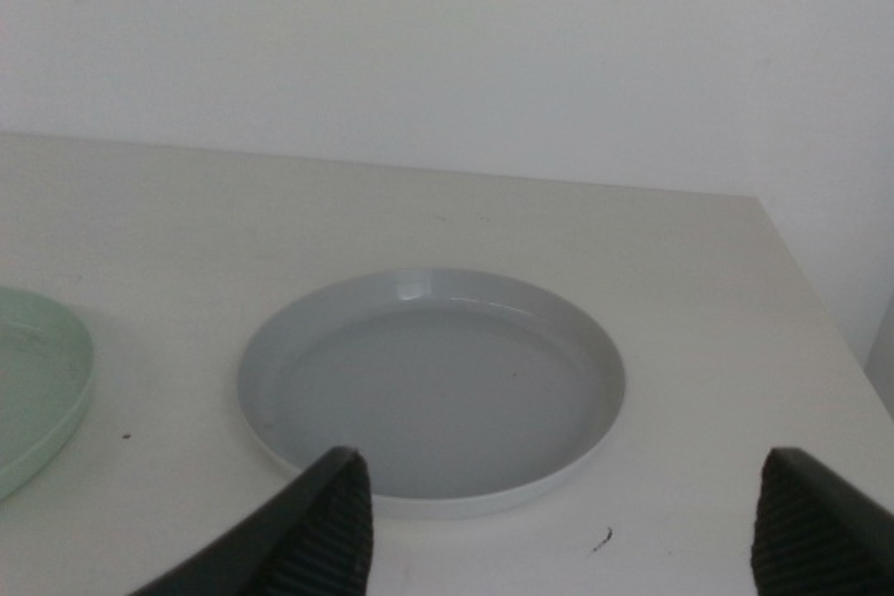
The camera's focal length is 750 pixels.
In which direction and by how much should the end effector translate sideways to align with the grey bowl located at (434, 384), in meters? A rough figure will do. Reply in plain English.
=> To line the gripper up with the grey bowl located at (434, 384), it needs to move 0.06 m to the left.
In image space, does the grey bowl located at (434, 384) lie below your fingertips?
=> No.
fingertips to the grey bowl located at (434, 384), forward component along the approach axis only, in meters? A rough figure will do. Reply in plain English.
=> Counting only the direction the gripper points, the grey bowl located at (434, 384) is ahead of the jaw tips by 0.25 m.
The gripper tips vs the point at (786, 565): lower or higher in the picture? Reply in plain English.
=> The gripper tips are higher in the picture.
